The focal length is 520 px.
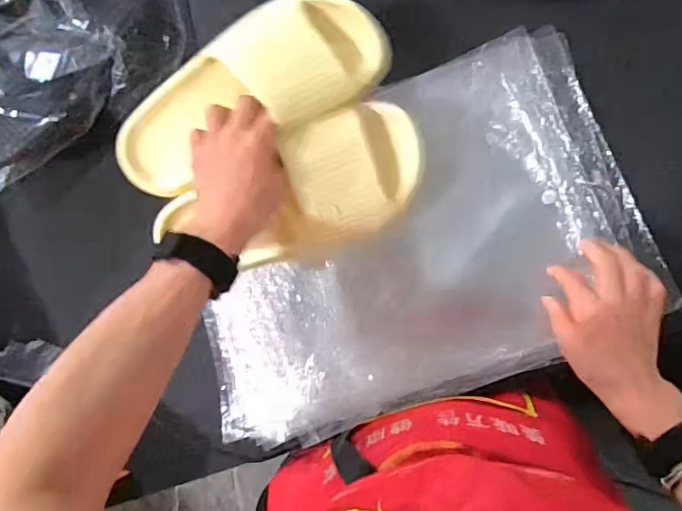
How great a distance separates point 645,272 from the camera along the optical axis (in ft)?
1.37

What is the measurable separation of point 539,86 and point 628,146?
1.226ft

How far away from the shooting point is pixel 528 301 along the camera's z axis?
0.50 m

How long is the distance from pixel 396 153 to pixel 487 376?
0.23m

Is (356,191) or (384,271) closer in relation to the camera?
(356,191)

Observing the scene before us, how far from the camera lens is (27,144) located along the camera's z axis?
522mm

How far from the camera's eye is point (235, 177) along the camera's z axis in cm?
38.4

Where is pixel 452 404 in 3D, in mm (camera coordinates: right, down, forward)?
(98, 131, 448)

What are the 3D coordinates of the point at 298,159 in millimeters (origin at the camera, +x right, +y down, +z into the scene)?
(-34, -78, 419)

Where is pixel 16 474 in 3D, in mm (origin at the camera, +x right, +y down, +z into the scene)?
(-164, 111, 269)

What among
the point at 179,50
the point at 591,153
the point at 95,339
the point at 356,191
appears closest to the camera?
the point at 95,339

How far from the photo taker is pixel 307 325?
53.5 centimetres

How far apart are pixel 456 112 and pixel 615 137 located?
404mm

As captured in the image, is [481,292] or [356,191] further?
[481,292]

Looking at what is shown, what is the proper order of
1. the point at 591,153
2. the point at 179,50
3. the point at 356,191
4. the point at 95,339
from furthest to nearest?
the point at 179,50, the point at 591,153, the point at 356,191, the point at 95,339

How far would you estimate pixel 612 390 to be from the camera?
39.8 centimetres

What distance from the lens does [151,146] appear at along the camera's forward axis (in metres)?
0.47

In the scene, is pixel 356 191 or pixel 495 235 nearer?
pixel 356 191

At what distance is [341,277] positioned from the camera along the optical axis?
1.757ft

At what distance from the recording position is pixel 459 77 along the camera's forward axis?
0.51 meters

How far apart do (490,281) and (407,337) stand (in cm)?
10.0

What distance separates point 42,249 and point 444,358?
46.0 cm

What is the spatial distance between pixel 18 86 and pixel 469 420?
20.35 inches
